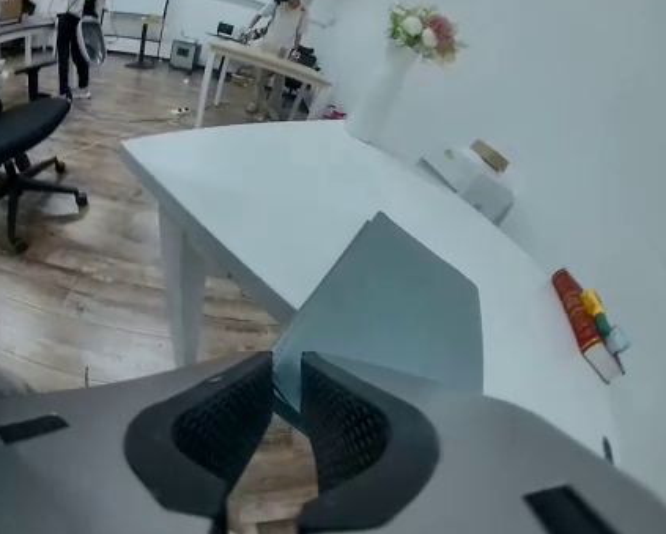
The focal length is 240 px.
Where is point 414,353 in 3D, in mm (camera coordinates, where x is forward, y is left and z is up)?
(173, -61, -64)

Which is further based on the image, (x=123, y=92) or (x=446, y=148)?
(x=123, y=92)

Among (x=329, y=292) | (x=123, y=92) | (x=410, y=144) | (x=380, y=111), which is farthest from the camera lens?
(x=123, y=92)

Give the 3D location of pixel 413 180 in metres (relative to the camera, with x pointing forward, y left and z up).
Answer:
(0.507, -0.184, 0.189)

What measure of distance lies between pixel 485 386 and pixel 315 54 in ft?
17.453

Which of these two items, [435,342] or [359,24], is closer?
[435,342]

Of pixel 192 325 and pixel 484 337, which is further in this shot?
pixel 192 325

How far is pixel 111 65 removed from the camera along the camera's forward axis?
1940 millimetres

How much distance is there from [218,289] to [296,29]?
8.865 ft

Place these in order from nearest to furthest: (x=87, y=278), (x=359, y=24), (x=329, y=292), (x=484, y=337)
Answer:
(x=329, y=292) → (x=484, y=337) → (x=87, y=278) → (x=359, y=24)

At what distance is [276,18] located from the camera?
160.5 cm

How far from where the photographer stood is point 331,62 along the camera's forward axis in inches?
114.12

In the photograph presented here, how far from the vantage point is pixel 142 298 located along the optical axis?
77.6 cm

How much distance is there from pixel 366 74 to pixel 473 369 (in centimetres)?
272.2

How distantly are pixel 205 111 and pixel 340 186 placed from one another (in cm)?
275.3

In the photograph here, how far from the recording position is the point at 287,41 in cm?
181.5

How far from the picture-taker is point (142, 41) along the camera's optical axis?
2161 mm

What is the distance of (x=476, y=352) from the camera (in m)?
0.206

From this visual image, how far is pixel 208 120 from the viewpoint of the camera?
1.945m

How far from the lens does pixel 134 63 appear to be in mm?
2266

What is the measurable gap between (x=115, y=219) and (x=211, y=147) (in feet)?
3.701

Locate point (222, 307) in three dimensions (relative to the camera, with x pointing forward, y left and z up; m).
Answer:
(0.945, 0.463, -0.184)

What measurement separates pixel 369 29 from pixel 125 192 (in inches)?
118.65
